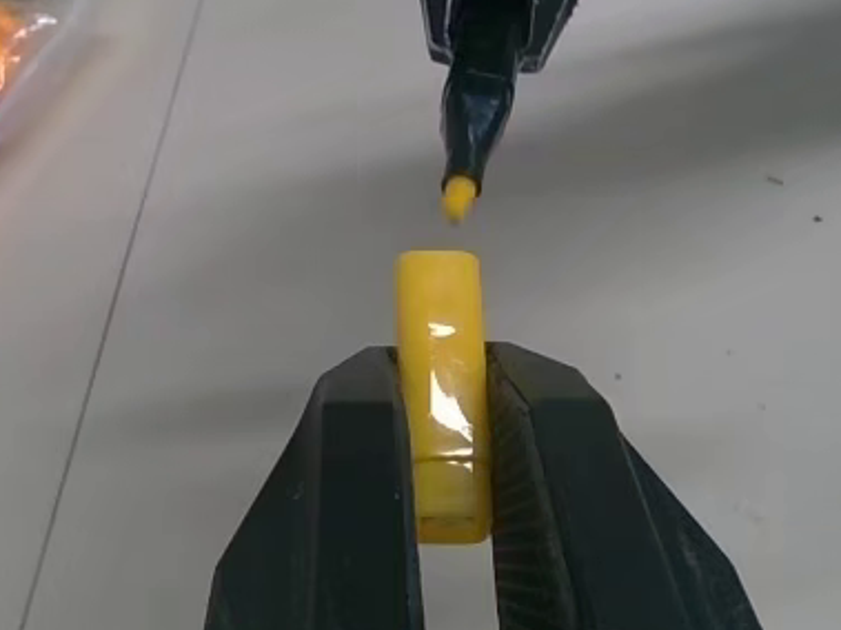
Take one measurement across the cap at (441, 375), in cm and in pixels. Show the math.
Real span ~ 3.2 cm
Opposite edges: (436, 252), (449, 545)
Span in the image = sqrt((449 - 436)**2 + (545 - 252)**2) = 293 px
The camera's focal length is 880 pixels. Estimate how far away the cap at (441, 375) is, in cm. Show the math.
Distance from the camera = focal length * real span / span in the image = 880 * 3.2 / 293 = 9.6 cm
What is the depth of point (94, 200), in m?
0.345
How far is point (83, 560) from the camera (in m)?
0.237
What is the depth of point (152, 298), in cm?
29.7
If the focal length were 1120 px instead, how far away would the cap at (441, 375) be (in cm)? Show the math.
Distance from the camera = focal length * real span / span in the image = 1120 * 3.2 / 293 = 12.2 cm
